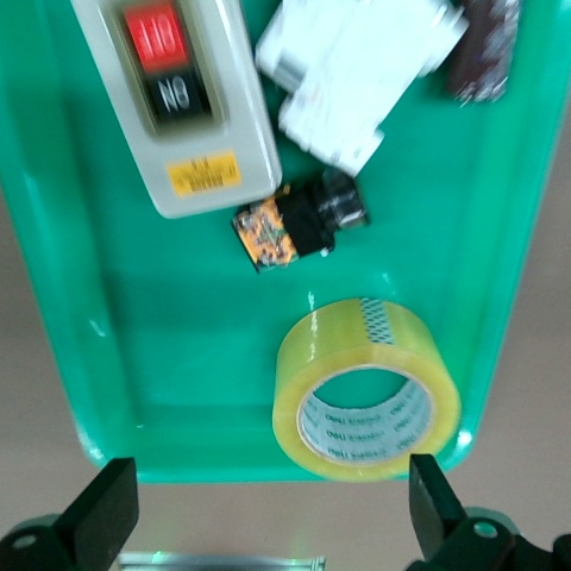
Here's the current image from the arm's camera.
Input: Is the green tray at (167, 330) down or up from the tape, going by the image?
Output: up
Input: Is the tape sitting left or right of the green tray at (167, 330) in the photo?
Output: right
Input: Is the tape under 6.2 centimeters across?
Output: no
